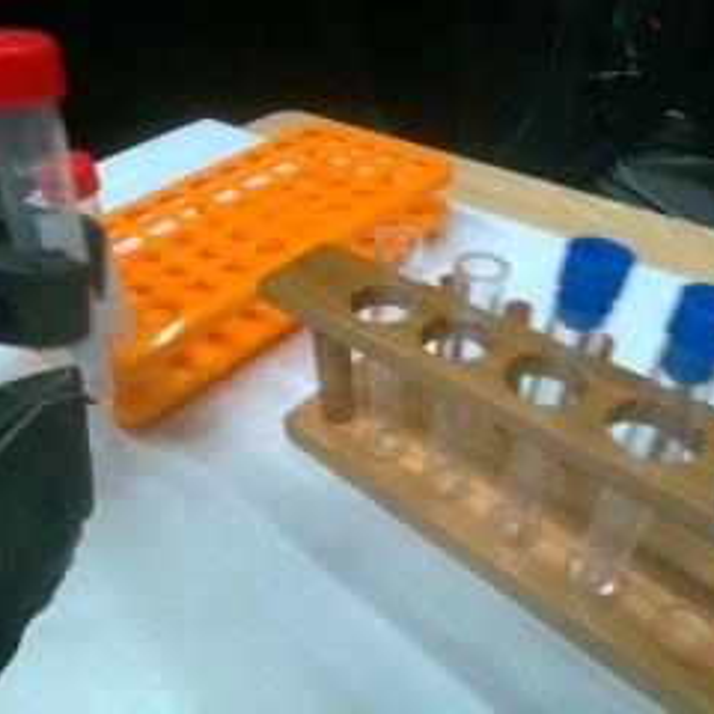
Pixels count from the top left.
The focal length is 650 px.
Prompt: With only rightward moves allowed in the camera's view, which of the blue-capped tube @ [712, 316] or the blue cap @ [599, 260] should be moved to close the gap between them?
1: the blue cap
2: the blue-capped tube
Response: 1

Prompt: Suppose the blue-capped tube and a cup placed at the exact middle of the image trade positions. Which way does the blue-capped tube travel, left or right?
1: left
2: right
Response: 1

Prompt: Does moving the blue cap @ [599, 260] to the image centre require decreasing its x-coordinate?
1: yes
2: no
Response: 1

